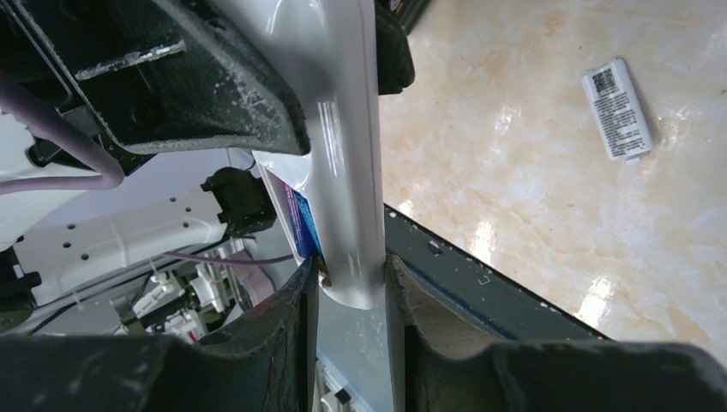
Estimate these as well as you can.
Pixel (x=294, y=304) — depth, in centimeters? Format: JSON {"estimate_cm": 9.2}
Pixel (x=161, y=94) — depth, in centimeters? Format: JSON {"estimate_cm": 10.7}
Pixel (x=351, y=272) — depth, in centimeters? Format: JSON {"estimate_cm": 12.6}
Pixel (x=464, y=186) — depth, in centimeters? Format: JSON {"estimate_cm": 33.7}
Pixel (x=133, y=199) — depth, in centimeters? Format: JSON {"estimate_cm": 71.1}
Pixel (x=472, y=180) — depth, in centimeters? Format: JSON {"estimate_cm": 32.7}
